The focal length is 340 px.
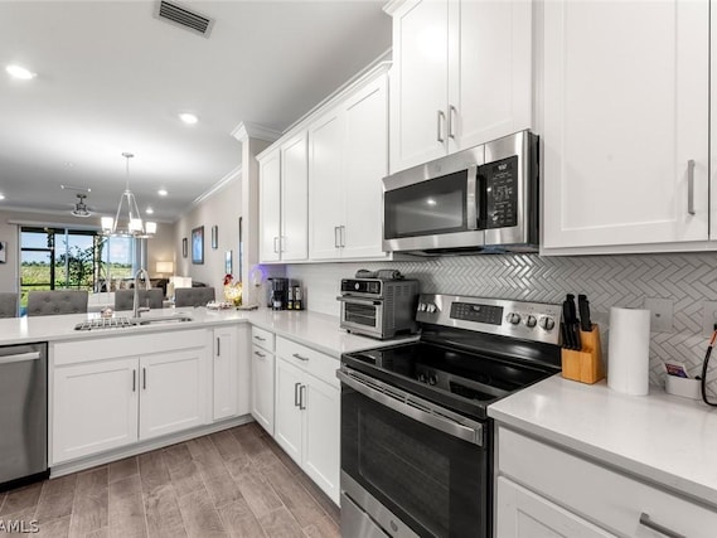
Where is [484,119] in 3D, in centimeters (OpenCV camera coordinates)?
(49, -58, 133)

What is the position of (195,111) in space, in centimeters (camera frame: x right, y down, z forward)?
(-144, -139, 300)

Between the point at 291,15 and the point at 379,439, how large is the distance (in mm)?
2162

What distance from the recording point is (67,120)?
3176 mm

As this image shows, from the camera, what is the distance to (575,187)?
43.9 inches

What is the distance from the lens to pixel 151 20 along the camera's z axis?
1.91 metres

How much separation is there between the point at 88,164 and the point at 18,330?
3.41 m

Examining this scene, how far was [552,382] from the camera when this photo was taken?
1206 mm

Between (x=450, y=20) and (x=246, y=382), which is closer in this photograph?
(x=450, y=20)

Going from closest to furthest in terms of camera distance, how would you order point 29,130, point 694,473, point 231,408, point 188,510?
point 694,473 < point 188,510 < point 231,408 < point 29,130

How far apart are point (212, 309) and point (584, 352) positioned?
3.03 m

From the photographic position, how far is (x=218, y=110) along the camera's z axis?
9.77ft

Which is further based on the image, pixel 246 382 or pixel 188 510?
pixel 246 382

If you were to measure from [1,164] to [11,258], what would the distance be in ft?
15.4

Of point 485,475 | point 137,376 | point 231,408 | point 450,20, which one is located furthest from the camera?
point 231,408

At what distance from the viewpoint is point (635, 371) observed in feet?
3.54

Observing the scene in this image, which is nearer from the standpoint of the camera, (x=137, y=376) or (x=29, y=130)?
(x=137, y=376)

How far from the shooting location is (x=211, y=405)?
8.39ft

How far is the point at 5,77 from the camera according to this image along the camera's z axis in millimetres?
2451

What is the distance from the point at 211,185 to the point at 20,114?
9.28 ft

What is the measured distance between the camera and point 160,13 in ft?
6.03

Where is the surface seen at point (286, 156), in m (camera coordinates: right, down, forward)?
(-0.60, -0.93, 2.83)

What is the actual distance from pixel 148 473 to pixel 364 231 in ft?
6.63
